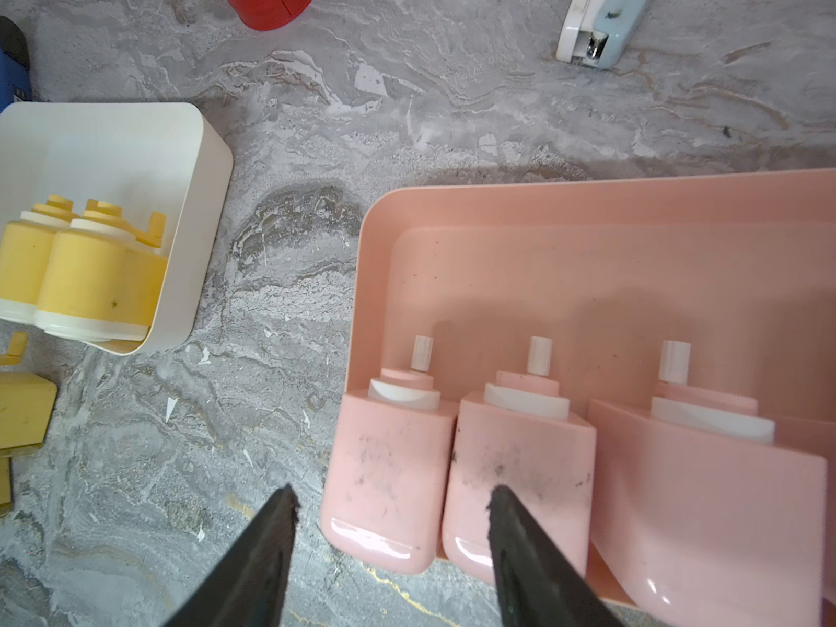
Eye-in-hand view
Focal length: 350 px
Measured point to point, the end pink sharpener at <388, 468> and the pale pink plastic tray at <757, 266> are twenty-two centimetres apart.
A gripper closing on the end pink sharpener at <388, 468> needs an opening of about five centimetres.
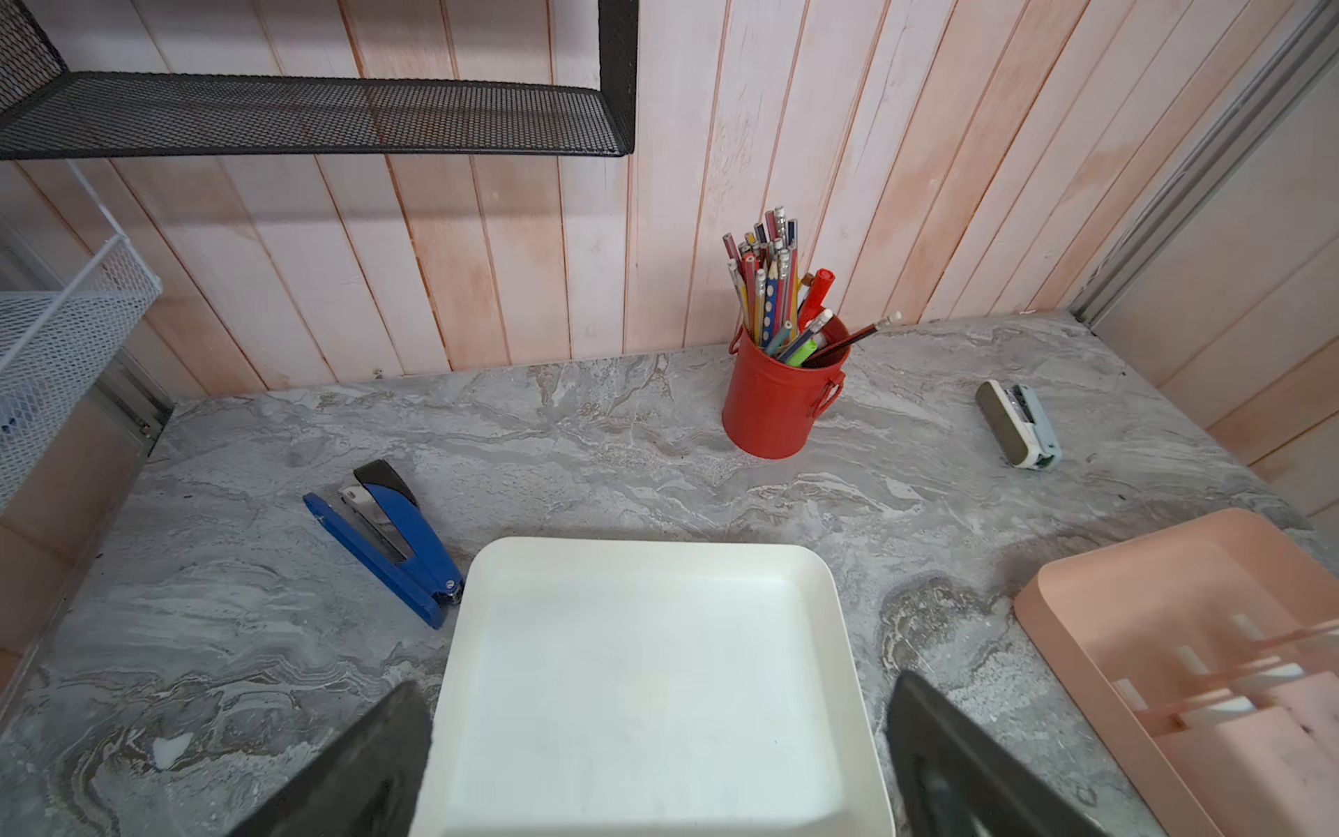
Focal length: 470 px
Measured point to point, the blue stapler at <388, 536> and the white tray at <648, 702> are twenty-three centimetres apart.
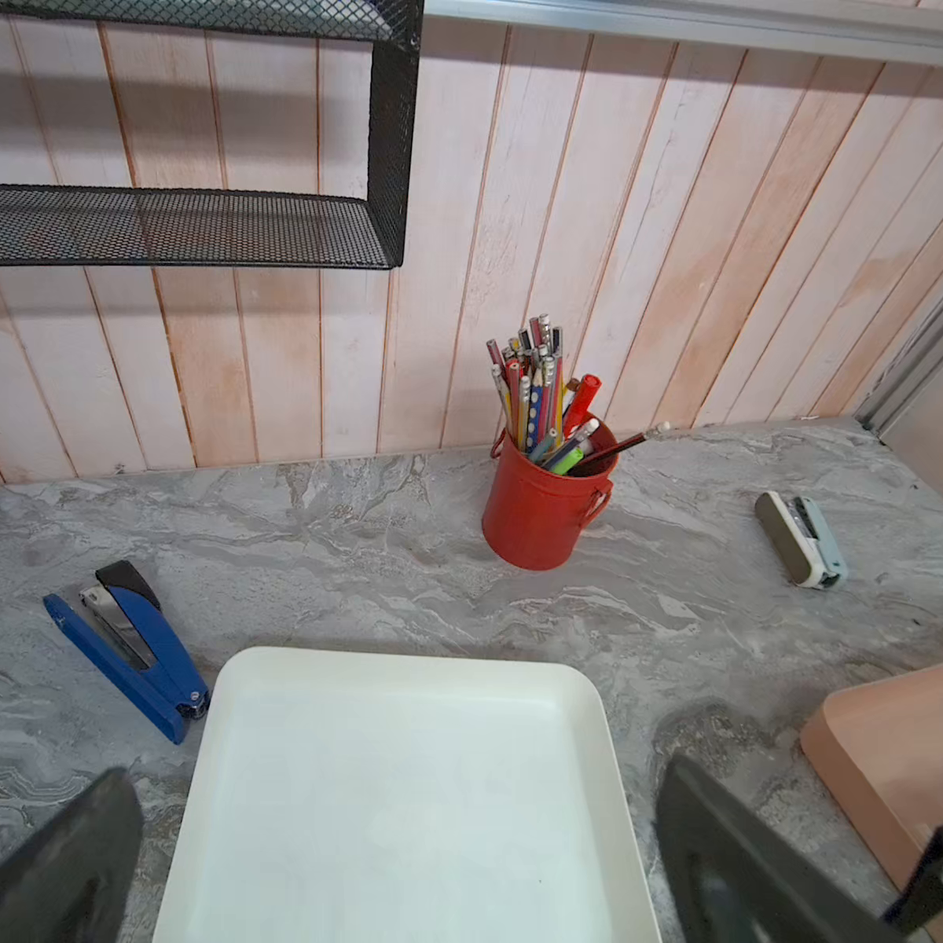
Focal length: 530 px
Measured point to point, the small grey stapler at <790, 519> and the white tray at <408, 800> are forty-four centimetres apart.
